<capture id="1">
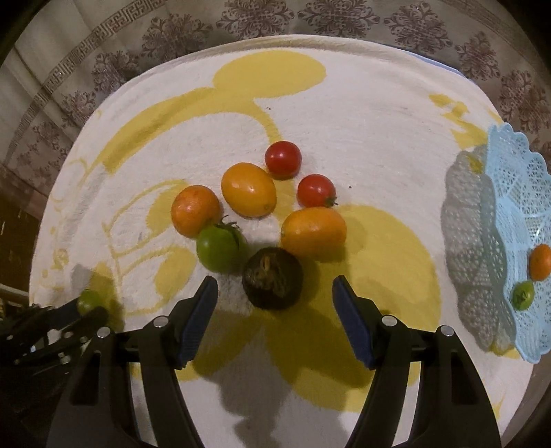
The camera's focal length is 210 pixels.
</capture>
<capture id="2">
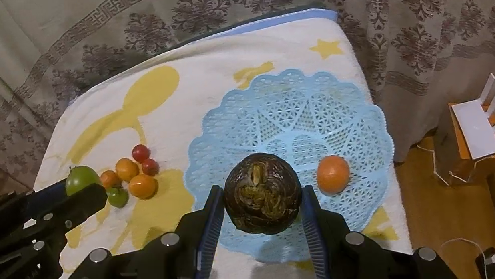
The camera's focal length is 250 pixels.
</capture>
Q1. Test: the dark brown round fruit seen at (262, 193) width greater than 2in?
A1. No.

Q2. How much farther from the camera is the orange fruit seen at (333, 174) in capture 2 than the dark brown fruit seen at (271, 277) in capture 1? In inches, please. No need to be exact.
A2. 4in.

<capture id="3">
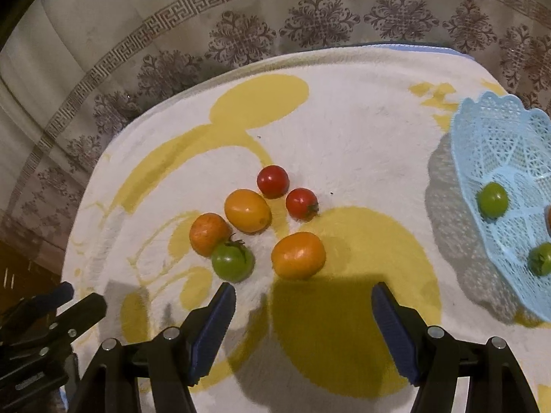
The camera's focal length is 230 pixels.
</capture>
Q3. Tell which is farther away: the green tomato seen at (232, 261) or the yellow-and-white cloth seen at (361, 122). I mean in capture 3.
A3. The yellow-and-white cloth.

